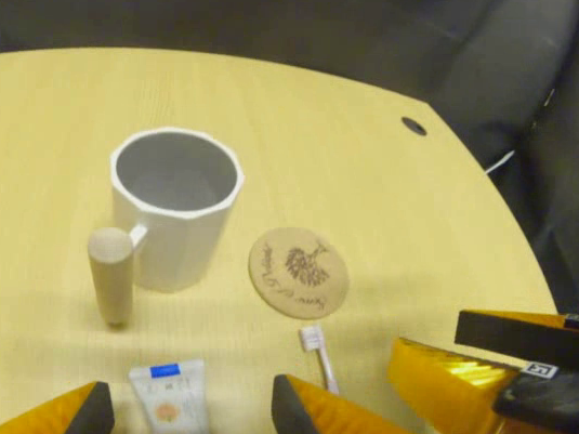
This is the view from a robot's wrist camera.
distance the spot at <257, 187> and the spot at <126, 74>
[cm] 35.7 cm
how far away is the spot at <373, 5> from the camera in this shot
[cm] 64.5 cm
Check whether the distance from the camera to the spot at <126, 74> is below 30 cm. no
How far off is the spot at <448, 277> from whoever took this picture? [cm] 41.9 cm
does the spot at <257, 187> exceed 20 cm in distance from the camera yes
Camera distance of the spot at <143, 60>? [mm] 566 mm
